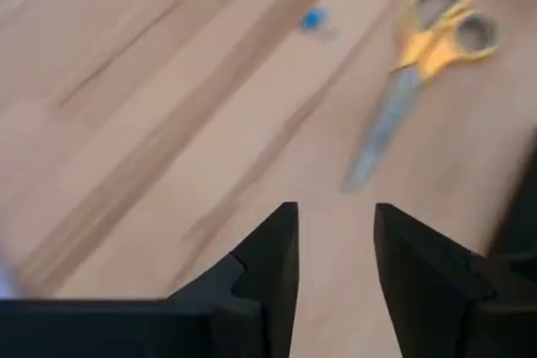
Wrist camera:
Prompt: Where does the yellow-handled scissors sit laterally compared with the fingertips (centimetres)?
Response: right 10.6

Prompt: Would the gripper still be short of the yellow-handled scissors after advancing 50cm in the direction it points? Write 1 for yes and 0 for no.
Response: 0

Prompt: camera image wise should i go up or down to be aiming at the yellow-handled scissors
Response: up

